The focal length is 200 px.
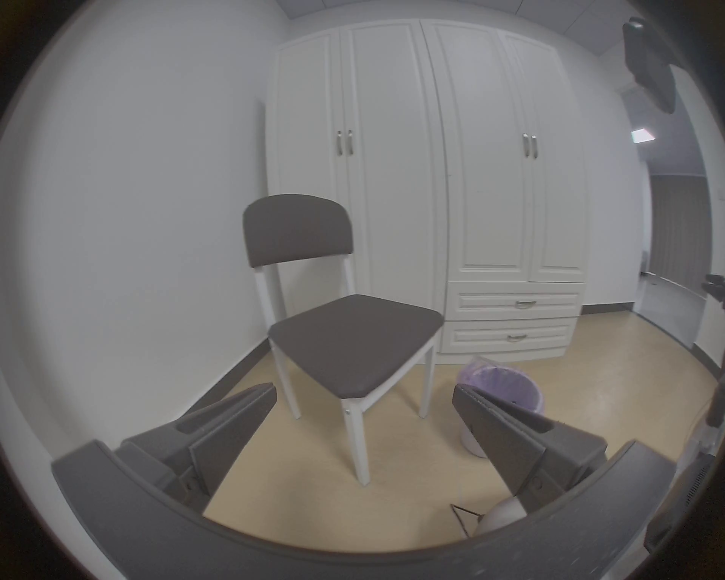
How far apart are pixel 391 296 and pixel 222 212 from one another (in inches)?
35.42

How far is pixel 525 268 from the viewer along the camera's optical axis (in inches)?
27.96

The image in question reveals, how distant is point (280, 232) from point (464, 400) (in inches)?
22.31

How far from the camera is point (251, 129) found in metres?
0.84

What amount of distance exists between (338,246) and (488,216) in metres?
0.61

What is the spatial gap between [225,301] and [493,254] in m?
1.24

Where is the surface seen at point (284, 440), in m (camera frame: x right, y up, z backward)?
(-0.281, -0.539, -0.572)

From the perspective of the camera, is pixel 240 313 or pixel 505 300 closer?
pixel 505 300

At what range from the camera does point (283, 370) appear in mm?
593

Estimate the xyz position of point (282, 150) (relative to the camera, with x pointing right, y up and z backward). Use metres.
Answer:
(-0.365, 0.646, -0.740)

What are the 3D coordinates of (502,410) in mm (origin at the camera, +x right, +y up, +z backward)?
(53, -45, -57)

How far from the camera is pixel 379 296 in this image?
2.884 ft

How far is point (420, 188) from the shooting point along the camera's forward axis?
27.72 inches

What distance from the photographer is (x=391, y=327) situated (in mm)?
473

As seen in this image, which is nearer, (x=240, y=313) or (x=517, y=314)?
(x=517, y=314)

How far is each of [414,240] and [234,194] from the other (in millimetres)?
915

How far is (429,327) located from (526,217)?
2.254 feet

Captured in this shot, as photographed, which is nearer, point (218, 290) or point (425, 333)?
point (425, 333)

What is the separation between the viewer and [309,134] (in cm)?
69.8

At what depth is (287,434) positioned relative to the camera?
1.977ft

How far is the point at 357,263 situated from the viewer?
0.85 meters

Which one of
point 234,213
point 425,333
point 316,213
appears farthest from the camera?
point 234,213

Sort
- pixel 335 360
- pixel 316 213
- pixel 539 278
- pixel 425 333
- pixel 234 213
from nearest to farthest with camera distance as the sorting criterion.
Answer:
pixel 335 360 < pixel 425 333 < pixel 316 213 < pixel 539 278 < pixel 234 213
